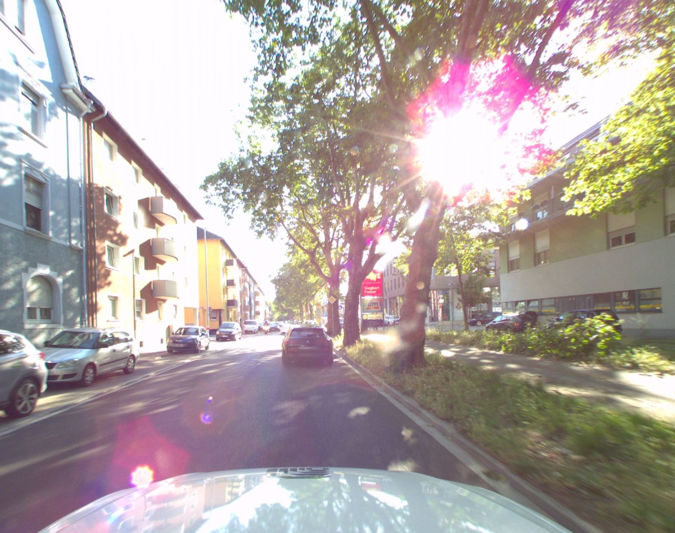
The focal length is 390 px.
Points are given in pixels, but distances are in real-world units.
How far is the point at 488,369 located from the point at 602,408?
9.81 feet

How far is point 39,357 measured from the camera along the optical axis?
21.8 feet

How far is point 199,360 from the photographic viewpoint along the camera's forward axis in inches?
604

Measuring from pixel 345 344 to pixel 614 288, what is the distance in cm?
1914

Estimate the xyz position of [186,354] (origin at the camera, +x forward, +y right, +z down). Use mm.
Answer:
(18812, -7886, 4463)

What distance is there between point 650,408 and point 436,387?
121 inches

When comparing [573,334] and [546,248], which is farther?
[546,248]

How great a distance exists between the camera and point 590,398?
579cm

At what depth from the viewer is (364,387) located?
28.3ft

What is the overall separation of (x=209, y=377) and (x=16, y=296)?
7775 mm

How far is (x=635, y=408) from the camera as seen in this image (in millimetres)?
4647

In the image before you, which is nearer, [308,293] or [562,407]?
[562,407]

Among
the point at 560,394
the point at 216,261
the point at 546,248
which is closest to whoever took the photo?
the point at 560,394

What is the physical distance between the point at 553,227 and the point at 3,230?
3490 cm

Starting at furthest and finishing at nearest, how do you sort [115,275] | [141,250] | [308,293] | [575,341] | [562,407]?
[308,293], [141,250], [115,275], [575,341], [562,407]

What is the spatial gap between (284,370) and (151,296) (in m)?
16.5

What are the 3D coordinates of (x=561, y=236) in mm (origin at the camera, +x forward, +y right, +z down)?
(32223, 16657, -1935)

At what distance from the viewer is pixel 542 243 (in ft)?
114

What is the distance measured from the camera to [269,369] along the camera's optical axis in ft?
38.2

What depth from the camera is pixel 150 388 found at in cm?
880

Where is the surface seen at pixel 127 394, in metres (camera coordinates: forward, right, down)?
(8.14, -4.88, 2.89)

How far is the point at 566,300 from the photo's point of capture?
103ft

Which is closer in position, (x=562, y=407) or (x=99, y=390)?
(x=562, y=407)
